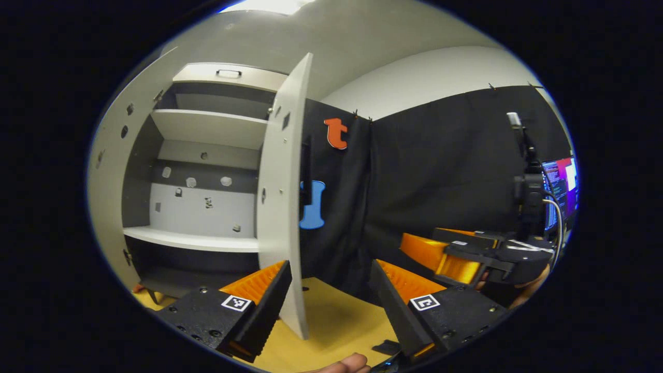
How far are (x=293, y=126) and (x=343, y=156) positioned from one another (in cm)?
76.2

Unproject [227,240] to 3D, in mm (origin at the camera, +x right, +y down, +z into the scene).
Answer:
(-357, 201, 466)

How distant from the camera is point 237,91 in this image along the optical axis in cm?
45.9

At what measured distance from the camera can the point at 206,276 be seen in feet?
1.461

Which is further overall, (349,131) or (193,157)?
(349,131)

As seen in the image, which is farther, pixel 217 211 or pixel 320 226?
pixel 320 226

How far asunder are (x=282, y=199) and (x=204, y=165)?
57.0 centimetres

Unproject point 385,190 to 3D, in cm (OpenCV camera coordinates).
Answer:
(35.3, 1.3, 102.5)

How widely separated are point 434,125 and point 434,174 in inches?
13.92

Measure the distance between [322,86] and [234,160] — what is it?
1890 millimetres

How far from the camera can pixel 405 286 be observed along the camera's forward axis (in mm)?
89

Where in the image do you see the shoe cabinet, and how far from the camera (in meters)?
(207, 171), 0.567 meters

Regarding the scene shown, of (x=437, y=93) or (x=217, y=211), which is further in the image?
(x=437, y=93)

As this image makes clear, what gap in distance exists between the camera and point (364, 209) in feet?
3.241

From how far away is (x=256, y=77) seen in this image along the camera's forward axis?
1.488ft

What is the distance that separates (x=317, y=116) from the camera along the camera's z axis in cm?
95.5

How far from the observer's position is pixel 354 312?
0.480 meters

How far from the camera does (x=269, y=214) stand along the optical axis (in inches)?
12.60
